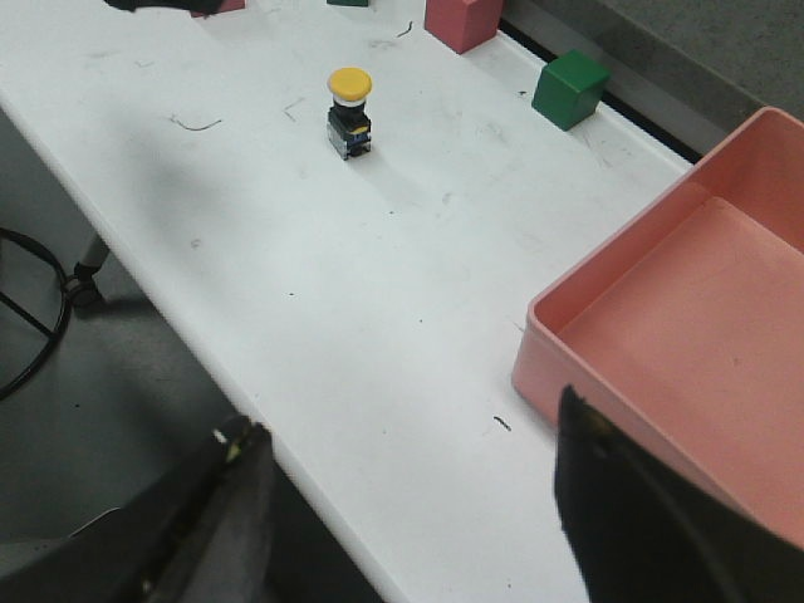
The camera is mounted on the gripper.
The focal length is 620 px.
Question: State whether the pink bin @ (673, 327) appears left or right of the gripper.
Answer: right

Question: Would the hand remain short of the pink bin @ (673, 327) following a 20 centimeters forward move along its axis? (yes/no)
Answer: yes

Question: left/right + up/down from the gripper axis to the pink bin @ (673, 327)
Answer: right by 21.5 centimeters, then down by 13.4 centimeters

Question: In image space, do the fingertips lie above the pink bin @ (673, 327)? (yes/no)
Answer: no

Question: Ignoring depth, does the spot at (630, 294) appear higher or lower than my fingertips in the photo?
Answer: higher

